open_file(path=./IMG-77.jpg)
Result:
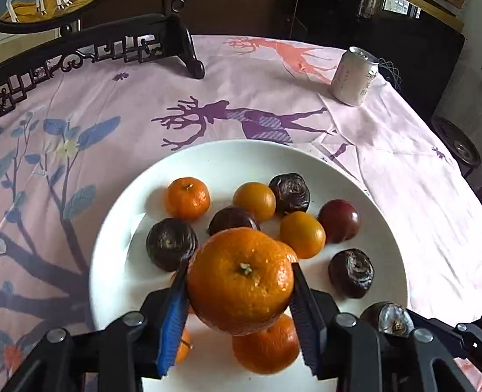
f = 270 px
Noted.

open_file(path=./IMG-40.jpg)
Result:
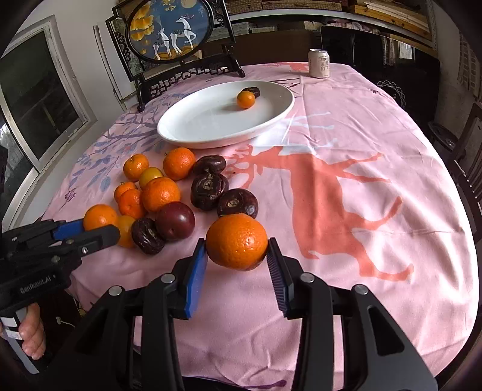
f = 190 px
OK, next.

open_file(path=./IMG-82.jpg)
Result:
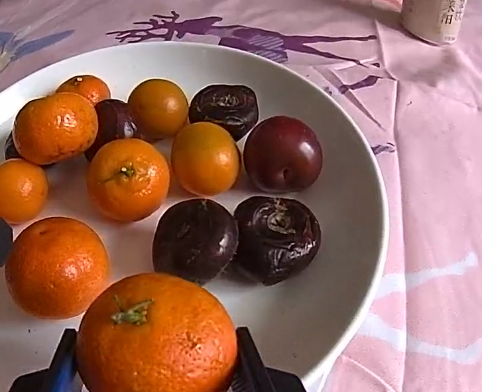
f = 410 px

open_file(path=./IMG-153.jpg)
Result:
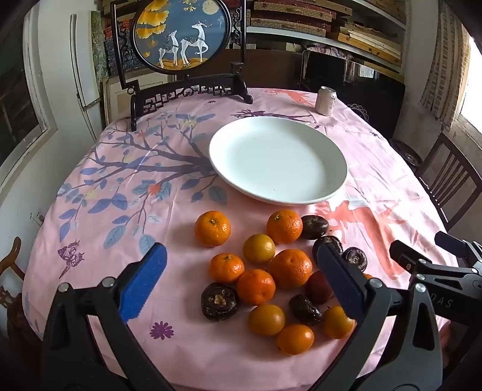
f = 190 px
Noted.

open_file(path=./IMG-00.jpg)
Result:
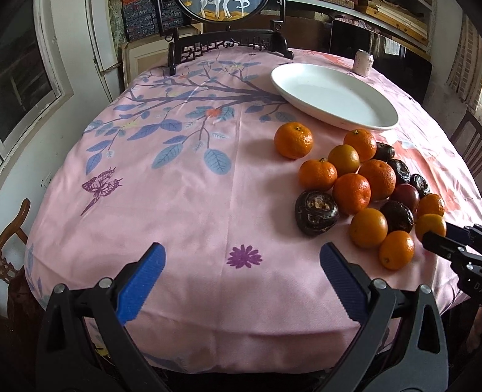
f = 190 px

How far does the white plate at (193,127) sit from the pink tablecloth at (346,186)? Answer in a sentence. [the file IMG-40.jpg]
The real-world distance between the pink tablecloth at (346,186) and the white plate at (193,127) is approximately 27.7 cm.

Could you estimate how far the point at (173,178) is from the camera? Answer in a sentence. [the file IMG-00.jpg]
The distance between the lens and the point at (173,178) is 19.5 cm.

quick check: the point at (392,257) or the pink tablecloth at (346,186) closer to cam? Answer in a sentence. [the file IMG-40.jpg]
Of the point at (392,257) and the pink tablecloth at (346,186), the lower depth value goes to the point at (392,257).

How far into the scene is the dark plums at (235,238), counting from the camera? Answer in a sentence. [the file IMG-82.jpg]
The camera sees the dark plums at (235,238) at a depth of 16.3 cm.

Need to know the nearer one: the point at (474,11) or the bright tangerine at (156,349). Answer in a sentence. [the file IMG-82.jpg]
Between the point at (474,11) and the bright tangerine at (156,349), the one closer to the camera is the bright tangerine at (156,349).

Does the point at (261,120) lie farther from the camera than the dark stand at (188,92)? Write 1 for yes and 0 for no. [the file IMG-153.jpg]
0

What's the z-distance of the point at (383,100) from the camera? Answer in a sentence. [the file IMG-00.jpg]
Seen from the camera, the point at (383,100) lies at a depth of 27.5 cm.

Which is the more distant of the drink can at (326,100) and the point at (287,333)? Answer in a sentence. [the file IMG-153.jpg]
Of the two, the drink can at (326,100) and the point at (287,333), the farther is the drink can at (326,100).

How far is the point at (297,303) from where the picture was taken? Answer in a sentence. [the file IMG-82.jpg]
The point at (297,303) has a depth from the camera of 17.1 cm.

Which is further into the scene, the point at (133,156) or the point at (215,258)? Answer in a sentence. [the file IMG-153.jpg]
Of the point at (133,156) and the point at (215,258), the one sitting further away is the point at (133,156).

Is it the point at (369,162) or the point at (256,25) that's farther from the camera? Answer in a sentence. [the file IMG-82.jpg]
Of the point at (369,162) and the point at (256,25), the one sitting further away is the point at (256,25).

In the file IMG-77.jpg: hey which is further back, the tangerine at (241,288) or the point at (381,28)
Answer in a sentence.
Between the tangerine at (241,288) and the point at (381,28), the greater distance from the camera belongs to the point at (381,28).

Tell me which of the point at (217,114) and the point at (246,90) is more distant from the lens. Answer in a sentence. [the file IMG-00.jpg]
Between the point at (217,114) and the point at (246,90), the greater distance from the camera belongs to the point at (246,90).

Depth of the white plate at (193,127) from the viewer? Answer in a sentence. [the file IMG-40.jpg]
From the lens, the white plate at (193,127) is about 32.3 cm away.

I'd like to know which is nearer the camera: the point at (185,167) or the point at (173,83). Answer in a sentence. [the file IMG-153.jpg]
Between the point at (185,167) and the point at (173,83), the one more in the foreground is the point at (185,167).

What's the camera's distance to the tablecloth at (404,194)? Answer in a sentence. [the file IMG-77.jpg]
Seen from the camera, the tablecloth at (404,194) lies at a depth of 29.5 cm.

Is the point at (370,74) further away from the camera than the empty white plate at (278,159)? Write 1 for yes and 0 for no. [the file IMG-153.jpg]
1

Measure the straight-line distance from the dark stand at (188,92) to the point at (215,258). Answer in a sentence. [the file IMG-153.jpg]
Taking depth into account, the dark stand at (188,92) and the point at (215,258) are 52.8 cm apart.

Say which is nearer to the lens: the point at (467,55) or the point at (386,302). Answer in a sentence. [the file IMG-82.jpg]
Checking the point at (467,55) against the point at (386,302), the one with less depth is the point at (386,302).

